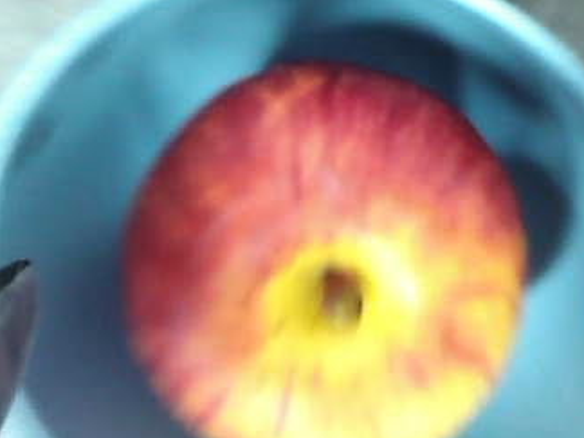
If you stood in front of the camera looking at it, would the bowl near column 45, row 184 be on your right? Answer: yes
In normalised coordinates running from -1 at the left edge to +1 at the right edge, is the bowl near column 45, row 184's horizontal coordinate negative or positive? Answer: negative
